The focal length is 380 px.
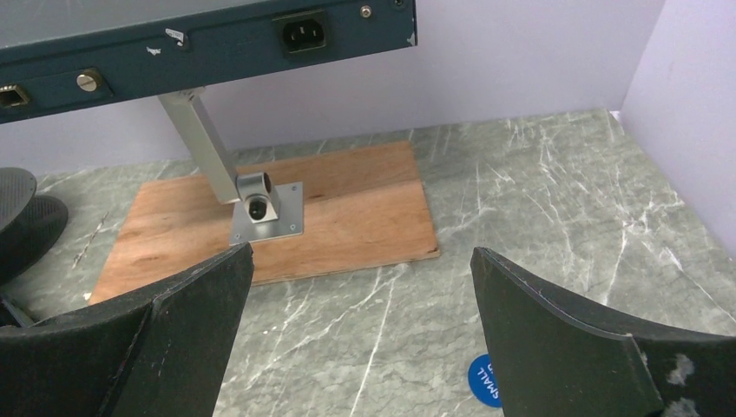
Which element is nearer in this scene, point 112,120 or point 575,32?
point 575,32

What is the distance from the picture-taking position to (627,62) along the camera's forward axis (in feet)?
1.87

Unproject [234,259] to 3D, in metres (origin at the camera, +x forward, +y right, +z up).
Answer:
(0.131, -0.049, -0.018)

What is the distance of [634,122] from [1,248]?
95.3cm

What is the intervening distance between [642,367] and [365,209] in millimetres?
464

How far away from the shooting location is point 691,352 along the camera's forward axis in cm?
4.6

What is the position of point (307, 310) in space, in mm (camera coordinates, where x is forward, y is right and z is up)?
(436, -78, -120)

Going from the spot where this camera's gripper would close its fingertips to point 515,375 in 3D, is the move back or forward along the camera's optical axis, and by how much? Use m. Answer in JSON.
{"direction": "back", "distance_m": 0.048}

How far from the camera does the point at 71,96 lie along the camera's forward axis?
0.756ft

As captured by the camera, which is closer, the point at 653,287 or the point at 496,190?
the point at 653,287

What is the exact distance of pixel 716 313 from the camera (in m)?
0.38

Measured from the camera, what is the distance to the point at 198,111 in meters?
0.39

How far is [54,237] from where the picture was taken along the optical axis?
1.844 ft

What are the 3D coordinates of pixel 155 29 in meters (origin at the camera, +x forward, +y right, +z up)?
(0.214, -0.126, 0.102)

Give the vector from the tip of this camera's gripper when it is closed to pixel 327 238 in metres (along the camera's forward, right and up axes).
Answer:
(0.340, -0.055, -0.022)

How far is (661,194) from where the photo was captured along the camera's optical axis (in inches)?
19.33

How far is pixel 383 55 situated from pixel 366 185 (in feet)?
0.64

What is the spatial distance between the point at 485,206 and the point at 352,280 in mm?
206

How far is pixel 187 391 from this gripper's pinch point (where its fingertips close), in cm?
7.3

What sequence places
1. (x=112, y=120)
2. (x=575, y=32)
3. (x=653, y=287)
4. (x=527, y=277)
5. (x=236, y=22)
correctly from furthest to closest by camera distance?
(x=112, y=120)
(x=575, y=32)
(x=653, y=287)
(x=236, y=22)
(x=527, y=277)

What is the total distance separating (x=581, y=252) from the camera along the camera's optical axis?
44.7 cm

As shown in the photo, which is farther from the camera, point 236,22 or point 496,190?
point 496,190

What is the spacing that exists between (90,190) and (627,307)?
79.6cm

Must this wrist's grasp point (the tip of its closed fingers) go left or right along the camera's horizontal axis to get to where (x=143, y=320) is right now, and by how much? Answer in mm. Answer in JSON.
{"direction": "left", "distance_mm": 44}

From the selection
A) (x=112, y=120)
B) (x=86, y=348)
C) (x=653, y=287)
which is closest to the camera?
(x=86, y=348)

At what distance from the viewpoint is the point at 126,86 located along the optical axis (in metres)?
0.23

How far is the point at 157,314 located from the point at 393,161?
0.51 meters
